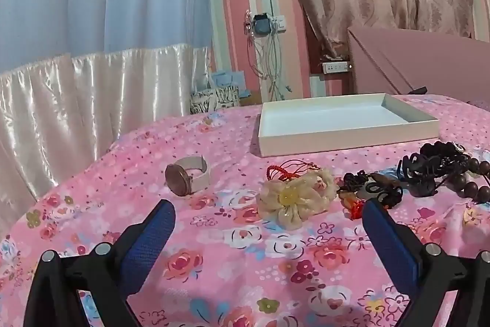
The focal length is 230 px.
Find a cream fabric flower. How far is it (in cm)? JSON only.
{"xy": [305, 196], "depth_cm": 21.4}
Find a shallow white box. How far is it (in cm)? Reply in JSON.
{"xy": [333, 123], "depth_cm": 46.4}
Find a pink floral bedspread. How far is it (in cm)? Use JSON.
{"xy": [252, 299], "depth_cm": 12.9}
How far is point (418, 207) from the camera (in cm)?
18.6
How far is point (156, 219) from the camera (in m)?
0.087
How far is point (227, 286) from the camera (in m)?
0.142
